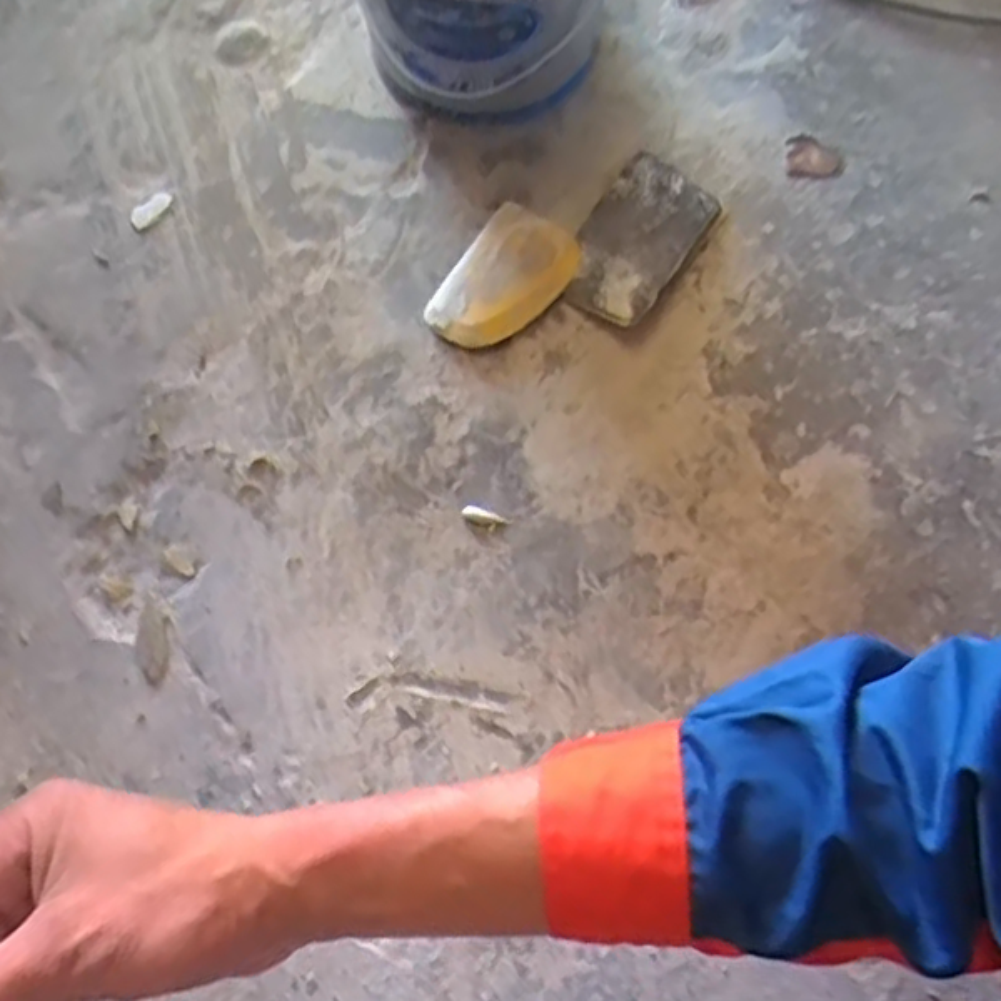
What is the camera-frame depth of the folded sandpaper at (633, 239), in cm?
62.6
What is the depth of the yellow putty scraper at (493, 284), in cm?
61.8
